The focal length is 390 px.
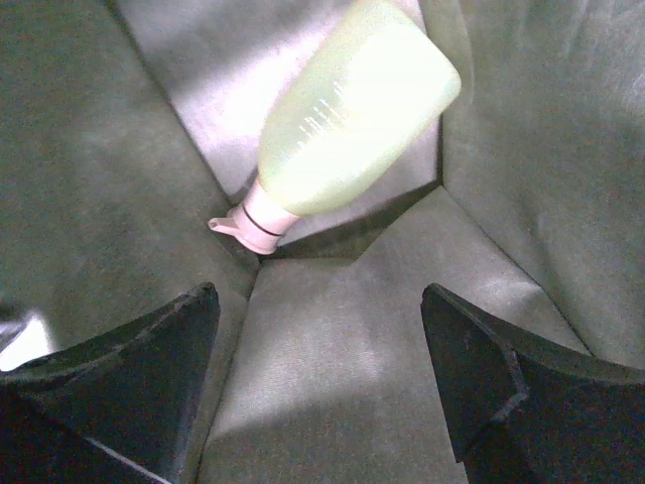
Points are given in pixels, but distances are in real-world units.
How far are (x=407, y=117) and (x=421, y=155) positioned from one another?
66mm

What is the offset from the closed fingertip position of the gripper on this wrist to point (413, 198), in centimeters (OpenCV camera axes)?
(7.3, -5.5, 16.6)

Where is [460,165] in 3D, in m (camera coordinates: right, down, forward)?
(0.098, -0.057, 0.281)

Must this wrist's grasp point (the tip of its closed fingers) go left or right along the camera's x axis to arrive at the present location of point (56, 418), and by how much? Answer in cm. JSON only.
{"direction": "left", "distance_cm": 4.0}

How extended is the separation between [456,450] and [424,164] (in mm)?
229

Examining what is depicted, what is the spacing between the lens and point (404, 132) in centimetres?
24.7

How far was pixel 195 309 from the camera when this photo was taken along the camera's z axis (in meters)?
0.123

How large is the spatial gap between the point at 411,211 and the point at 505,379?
0.755ft

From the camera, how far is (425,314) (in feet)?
0.476

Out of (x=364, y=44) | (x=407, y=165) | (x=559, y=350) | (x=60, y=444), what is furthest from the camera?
(x=407, y=165)

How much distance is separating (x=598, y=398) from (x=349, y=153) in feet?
0.687

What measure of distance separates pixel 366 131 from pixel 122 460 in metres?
0.209

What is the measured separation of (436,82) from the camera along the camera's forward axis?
0.234 metres

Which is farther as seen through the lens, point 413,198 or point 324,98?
point 413,198

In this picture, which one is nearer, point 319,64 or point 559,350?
point 559,350

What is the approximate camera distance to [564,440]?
0.063 meters

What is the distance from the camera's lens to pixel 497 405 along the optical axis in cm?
8.7

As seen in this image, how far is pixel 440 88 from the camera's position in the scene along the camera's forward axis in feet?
0.779

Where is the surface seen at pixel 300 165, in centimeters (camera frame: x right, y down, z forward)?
(-1.5, -5.1, 25.2)

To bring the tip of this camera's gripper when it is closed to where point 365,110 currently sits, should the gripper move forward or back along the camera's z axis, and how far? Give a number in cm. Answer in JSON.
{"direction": "forward", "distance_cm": 8.7}

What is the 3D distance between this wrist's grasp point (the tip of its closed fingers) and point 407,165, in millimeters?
188

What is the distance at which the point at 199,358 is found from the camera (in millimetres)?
127

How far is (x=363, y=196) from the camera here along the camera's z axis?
32.1cm

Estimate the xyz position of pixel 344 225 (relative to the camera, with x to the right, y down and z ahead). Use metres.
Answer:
(0.017, -0.016, 0.331)

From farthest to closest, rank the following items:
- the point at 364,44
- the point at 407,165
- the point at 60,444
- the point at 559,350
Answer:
1. the point at 407,165
2. the point at 364,44
3. the point at 559,350
4. the point at 60,444

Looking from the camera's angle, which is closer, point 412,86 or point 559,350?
point 559,350

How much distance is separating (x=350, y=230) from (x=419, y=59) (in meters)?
0.146
